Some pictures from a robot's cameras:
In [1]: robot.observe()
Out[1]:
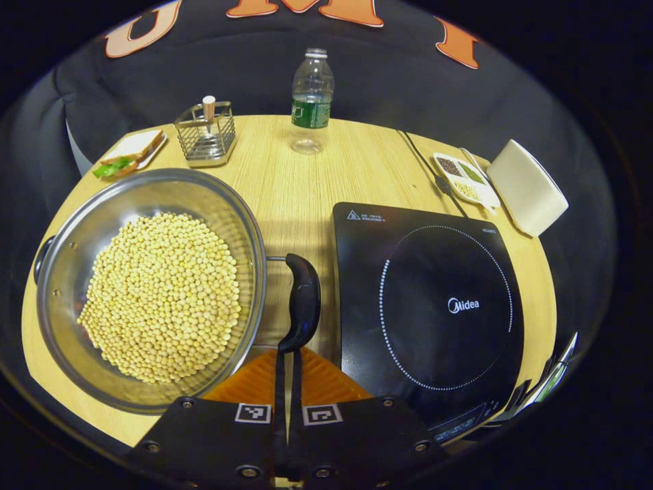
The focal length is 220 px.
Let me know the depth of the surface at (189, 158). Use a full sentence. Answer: Measured from the camera, the surface at (189, 158) is 27.2 cm away.
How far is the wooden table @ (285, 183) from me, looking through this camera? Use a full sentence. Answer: The wooden table @ (285, 183) has a depth from the camera of 29.1 cm.
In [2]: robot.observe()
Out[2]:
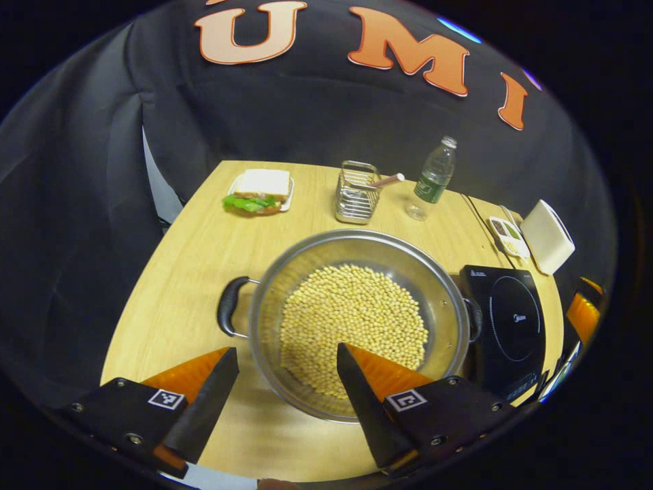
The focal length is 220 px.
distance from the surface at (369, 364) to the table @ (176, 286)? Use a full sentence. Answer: The table @ (176, 286) lies at a distance from the surface at (369, 364) of about 31.2 cm.
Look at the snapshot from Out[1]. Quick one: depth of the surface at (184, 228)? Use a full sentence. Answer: The picture puts the surface at (184, 228) at a depth of 20.6 cm.
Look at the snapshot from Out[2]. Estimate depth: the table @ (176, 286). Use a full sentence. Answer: The estimated depth of the table @ (176, 286) from the camera is 27.6 cm.
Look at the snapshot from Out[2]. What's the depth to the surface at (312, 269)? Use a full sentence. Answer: The z-distance from the camera to the surface at (312, 269) is 31.2 cm.
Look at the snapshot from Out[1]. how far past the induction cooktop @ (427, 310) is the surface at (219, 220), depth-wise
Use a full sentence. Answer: The surface at (219, 220) is more remote from the camera than the induction cooktop @ (427, 310) by 2.9 cm.
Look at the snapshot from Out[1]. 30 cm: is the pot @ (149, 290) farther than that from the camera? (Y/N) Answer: N
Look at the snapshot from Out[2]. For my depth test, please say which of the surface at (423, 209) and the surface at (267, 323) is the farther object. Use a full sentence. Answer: Looking at the surface at (423, 209) and the surface at (267, 323), the one further back is the surface at (423, 209).
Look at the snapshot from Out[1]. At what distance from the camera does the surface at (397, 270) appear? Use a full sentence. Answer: The surface at (397, 270) lies at roughly 18.5 cm from the camera.
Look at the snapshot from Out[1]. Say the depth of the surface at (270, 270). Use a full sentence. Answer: The estimated depth of the surface at (270, 270) from the camera is 21.7 cm.
